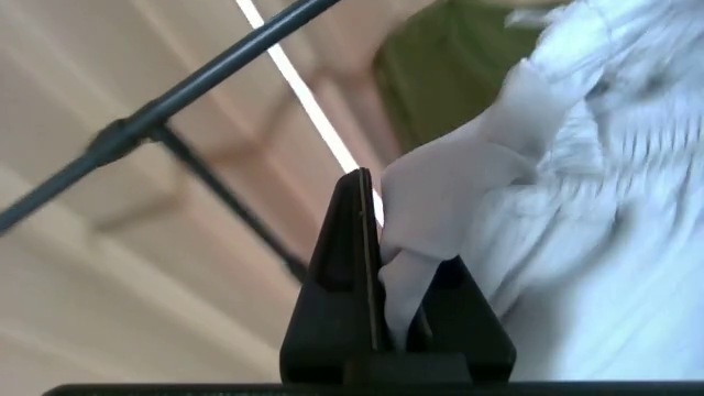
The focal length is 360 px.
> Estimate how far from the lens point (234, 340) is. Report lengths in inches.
29.8 inches
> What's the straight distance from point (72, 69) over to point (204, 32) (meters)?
0.159 meters
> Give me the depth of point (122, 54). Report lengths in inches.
17.8 inches
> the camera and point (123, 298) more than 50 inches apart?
No
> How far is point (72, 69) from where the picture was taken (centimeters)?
42.2 centimeters
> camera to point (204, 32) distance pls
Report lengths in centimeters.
44.4 centimeters
